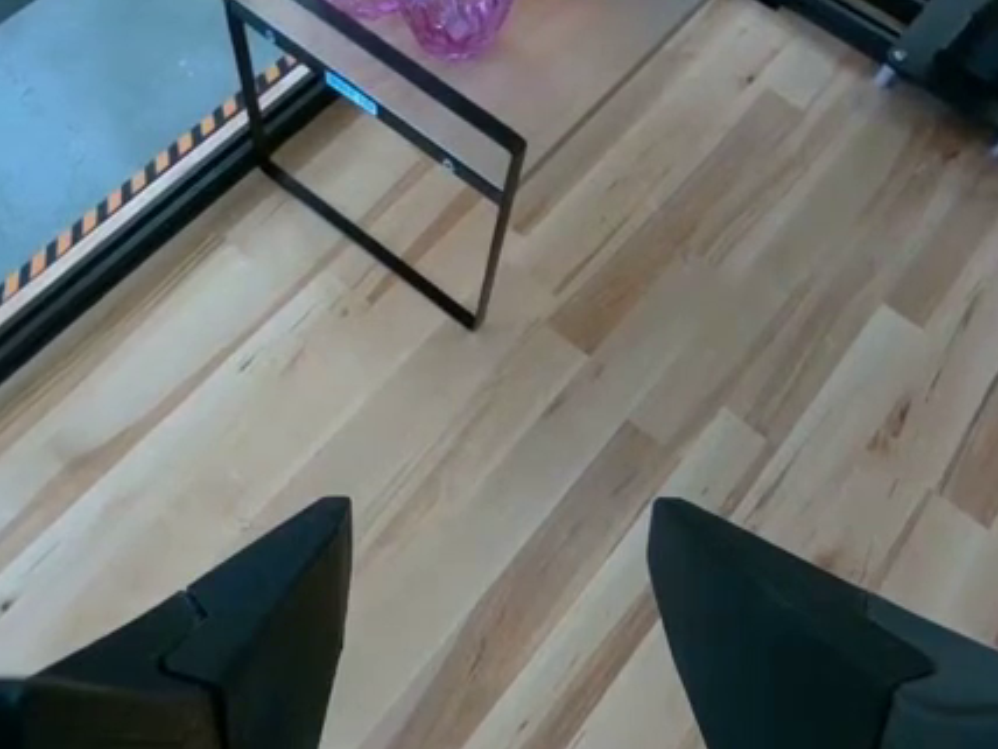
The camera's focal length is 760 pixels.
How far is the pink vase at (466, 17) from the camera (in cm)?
39.6
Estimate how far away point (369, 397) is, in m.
0.491
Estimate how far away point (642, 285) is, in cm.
53.2
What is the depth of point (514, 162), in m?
0.354
